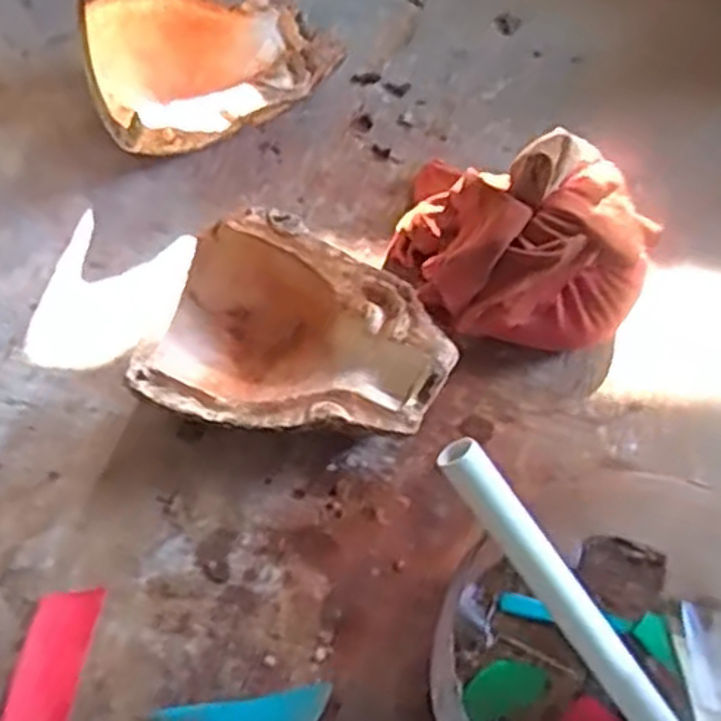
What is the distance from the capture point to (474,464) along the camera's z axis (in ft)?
1.743

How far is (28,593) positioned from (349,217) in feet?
1.406

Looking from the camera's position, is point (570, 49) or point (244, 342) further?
point (570, 49)

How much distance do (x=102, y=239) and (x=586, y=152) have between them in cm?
43.4

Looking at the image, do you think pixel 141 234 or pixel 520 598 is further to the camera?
pixel 141 234

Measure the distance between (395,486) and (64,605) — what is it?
0.259 meters

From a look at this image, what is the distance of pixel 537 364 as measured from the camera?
763 mm

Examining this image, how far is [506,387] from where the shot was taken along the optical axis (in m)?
0.759

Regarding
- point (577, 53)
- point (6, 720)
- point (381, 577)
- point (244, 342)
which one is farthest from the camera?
point (577, 53)

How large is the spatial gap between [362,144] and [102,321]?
309mm

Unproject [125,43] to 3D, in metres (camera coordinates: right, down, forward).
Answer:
(-0.228, -0.308, 0.885)

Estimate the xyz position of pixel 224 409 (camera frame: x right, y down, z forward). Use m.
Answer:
(-0.098, 0.035, 0.653)

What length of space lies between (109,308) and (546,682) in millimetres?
475

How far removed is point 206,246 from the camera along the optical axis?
2.456 ft

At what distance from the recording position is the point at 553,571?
543 millimetres

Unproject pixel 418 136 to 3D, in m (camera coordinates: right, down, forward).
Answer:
(0.058, -0.223, 0.911)

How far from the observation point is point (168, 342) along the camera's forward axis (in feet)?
2.467

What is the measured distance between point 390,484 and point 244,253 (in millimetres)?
220

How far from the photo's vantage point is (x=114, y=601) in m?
0.660

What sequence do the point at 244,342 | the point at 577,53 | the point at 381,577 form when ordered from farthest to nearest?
the point at 577,53 > the point at 244,342 > the point at 381,577

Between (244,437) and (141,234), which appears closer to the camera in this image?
(244,437)

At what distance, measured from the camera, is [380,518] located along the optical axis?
0.698m

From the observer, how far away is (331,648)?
2.127 feet
